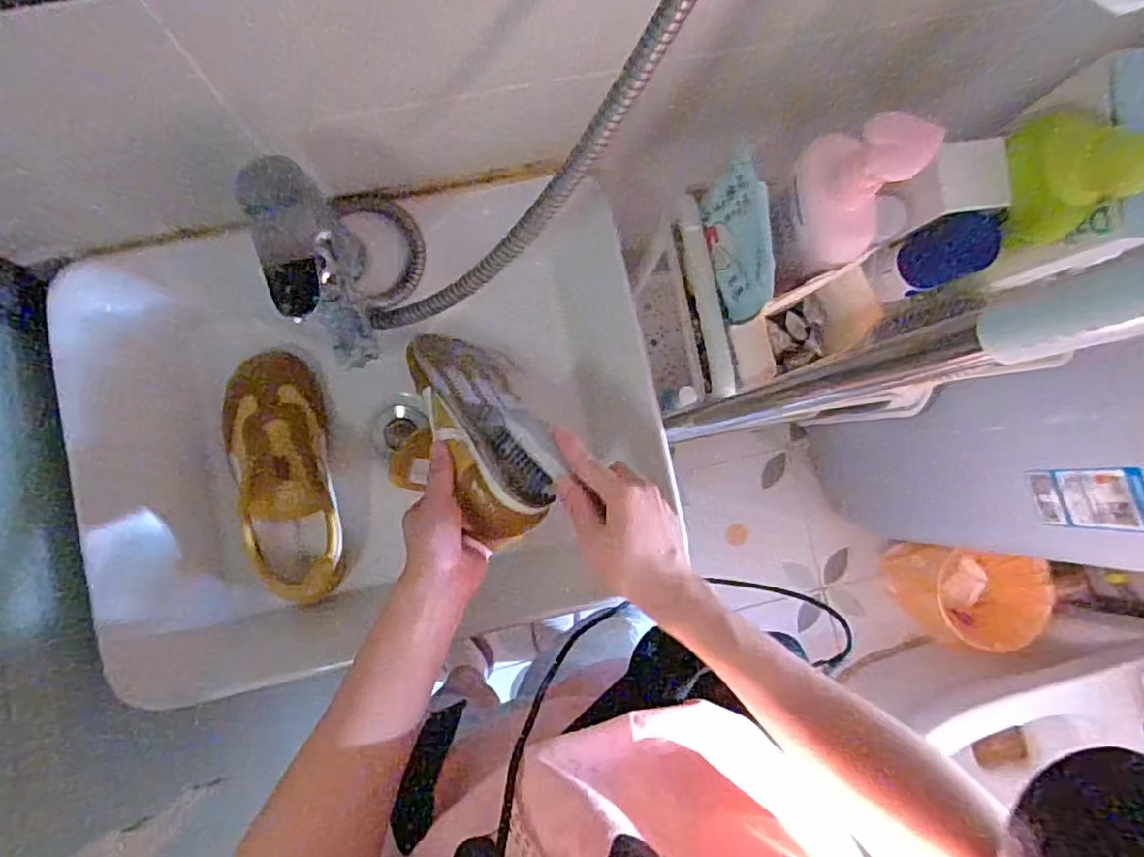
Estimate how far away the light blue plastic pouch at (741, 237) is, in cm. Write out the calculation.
Edge pixels: (730, 162), (750, 321)
Actual size ≈ 11.1 cm
Size in the image = sqrt((750 - 730)^2 + (321 - 162)^2) = 160 px
Focal length ≈ 640 px
Distance = focal length * actual size / size in the image = 640 * 11.1 / 160 = 44.4 cm
